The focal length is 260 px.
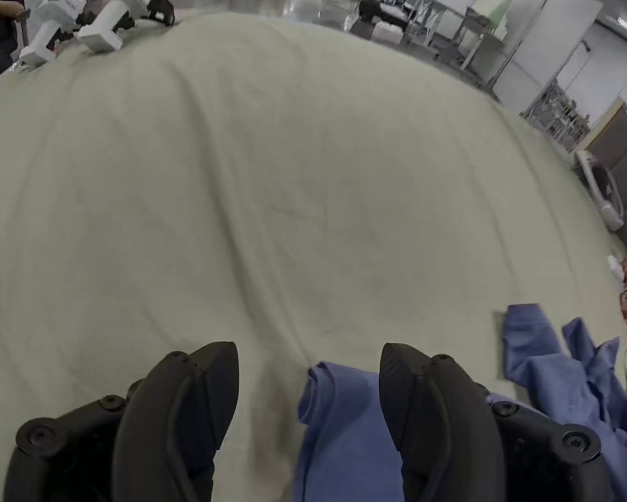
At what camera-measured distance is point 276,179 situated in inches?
8.10

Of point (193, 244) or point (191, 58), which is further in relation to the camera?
point (191, 58)

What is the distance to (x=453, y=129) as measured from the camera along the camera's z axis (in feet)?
1.147

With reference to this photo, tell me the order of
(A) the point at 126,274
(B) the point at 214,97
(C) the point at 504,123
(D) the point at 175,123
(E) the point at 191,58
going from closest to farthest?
(A) the point at 126,274 → (D) the point at 175,123 → (B) the point at 214,97 → (E) the point at 191,58 → (C) the point at 504,123

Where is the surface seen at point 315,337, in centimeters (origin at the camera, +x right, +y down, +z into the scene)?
(0.2, 5.4, 15.4)

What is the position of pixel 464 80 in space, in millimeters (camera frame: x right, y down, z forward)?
(1827, -2005, 2279)

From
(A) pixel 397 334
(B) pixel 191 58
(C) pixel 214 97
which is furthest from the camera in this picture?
(B) pixel 191 58

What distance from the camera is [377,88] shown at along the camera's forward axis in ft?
1.144

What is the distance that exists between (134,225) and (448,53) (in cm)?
454.9

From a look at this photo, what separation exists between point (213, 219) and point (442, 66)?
11.272 ft

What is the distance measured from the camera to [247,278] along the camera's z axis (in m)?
0.161

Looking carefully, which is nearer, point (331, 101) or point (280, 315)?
point (280, 315)

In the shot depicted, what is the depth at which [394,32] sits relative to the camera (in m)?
2.121

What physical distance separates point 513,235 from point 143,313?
380mm

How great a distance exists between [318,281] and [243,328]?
58 millimetres

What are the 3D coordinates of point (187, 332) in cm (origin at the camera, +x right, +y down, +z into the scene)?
(-7.3, 4.8, 13.6)

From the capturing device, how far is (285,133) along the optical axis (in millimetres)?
237

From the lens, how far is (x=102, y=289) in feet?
0.425

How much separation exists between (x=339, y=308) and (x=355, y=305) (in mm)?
11

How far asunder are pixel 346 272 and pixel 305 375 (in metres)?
0.076

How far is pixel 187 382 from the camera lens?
0.070m

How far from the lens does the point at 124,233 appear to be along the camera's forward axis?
15.0cm

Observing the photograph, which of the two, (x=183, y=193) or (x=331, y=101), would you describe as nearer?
(x=183, y=193)
